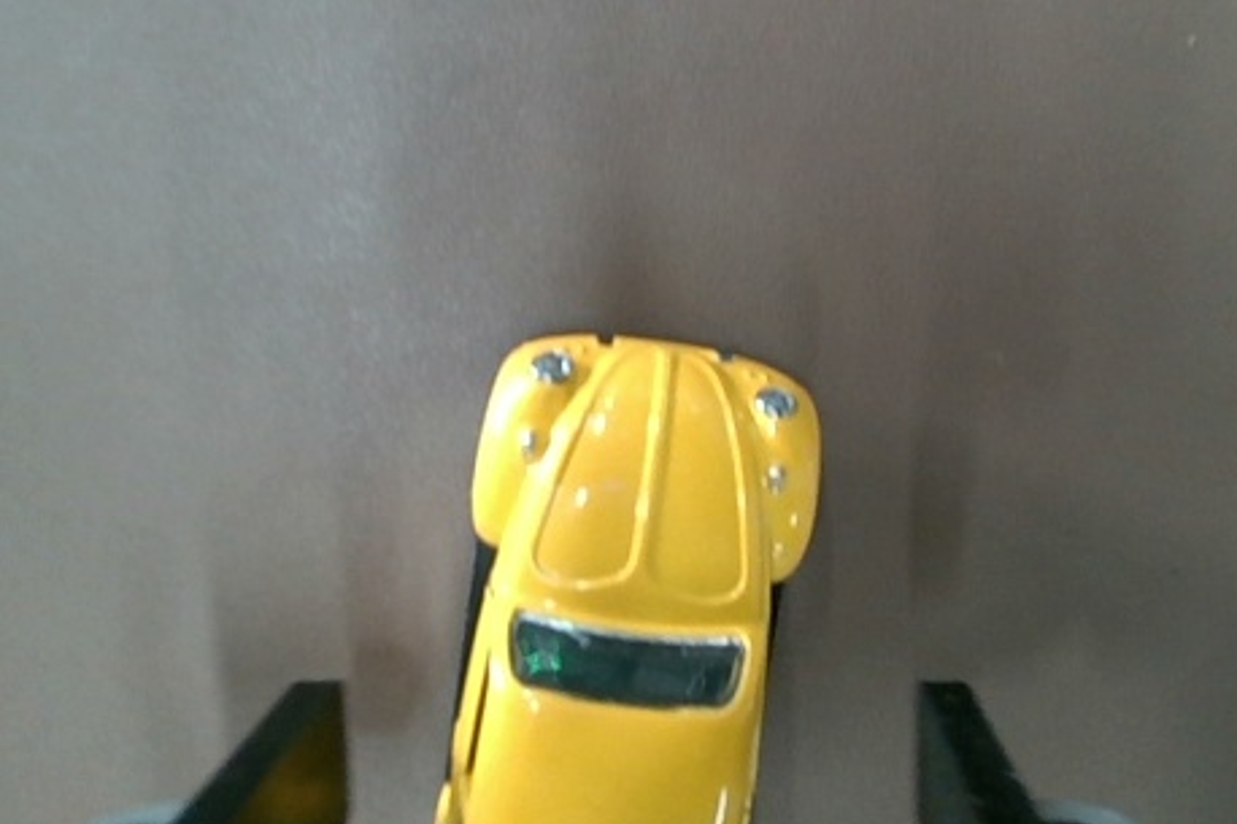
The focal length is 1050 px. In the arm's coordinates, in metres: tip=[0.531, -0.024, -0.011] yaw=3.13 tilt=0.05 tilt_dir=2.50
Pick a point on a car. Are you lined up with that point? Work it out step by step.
Car: pixel (633, 679)
Spot straight below the gripper: (634, 707)
Error right in the image: about 0.001 m
Error up in the image: about 0.021 m
Image right, in the arm's axes = (cos(yaw), sin(yaw)) = (cos(3.13), sin(3.13)) = (-1.000, 0.012)
Image up, in the arm's axes = (-sin(yaw), cos(yaw)) = (-0.012, -1.000)
Move = error right * image right + error up * image up = 0.001 * (-1.000, 0.012) + 0.021 * (-0.012, -1.000) = (-0.001, -0.021) m
Goal = tip + move = (0.531, -0.024) + (-0.001, -0.021) = (0.530, -0.045) m
Length of the move = sqrt((-0.001)^2 + (-0.021)^2) = 0.021 m
Lined up (within 0.02 m)? 0.021 >= 0.02, so no
